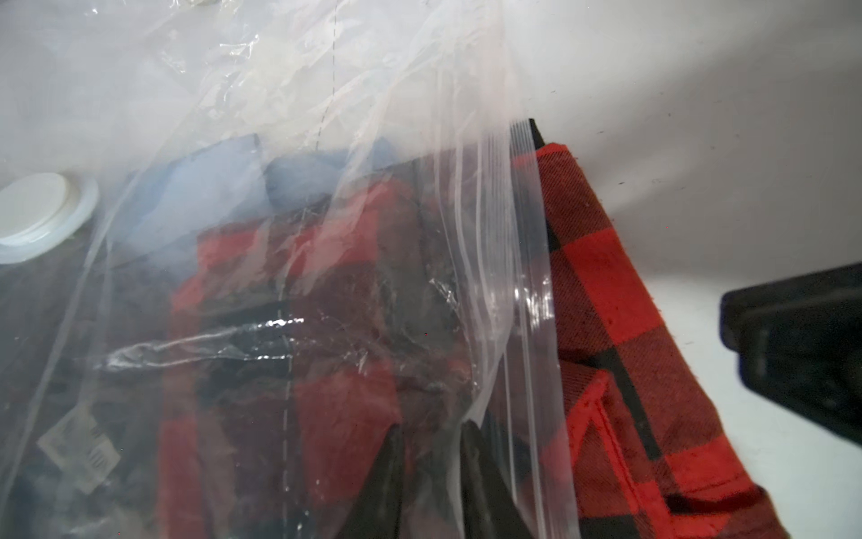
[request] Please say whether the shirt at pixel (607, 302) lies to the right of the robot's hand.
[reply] yes
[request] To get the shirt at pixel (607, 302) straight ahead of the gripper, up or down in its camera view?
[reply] Shift up, then it points at the shirt at pixel (607, 302).
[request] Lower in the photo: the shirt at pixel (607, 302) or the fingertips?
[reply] The fingertips are lower in the photo.
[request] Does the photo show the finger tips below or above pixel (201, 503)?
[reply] The finger tips appear above pixel (201, 503) in the photo.
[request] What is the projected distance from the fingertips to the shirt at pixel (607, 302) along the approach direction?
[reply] 38 millimetres in the pointing direction.
